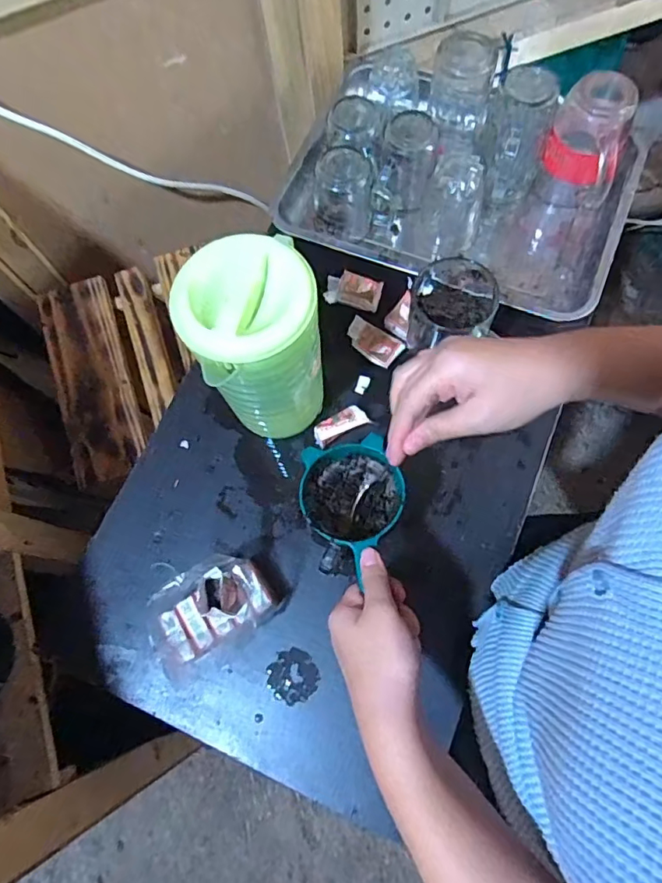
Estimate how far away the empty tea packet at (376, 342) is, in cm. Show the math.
Opposite edges: (349, 325), (400, 355)
Actual size ~ 6.5 cm
Size in pixels = sqrt((400 - 349)**2 + (355 - 325)**2) = 59 px
Focal length ~ 530 px
Distance = focal length * actual size / size in pixels = 530 * 6.5 / 59 = 58.4 cm
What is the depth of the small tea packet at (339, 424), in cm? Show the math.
Opposite edges: (314, 438), (365, 412)
Actual size ~ 5.9 cm
Size in pixels = sqrt((365 - 314)**2 + (438 - 412)**2) = 57 px
Distance = focal length * actual size / size in pixels = 530 * 5.9 / 57 = 54.9 cm
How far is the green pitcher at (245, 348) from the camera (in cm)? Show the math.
Opposite edges: (261, 234), (261, 437)
Actual size ~ 18.8 cm
Size in pixels = 437 - 234 = 203 px
Distance = focal length * actual size / size in pixels = 530 * 18.8 / 203 = 49.1 cm
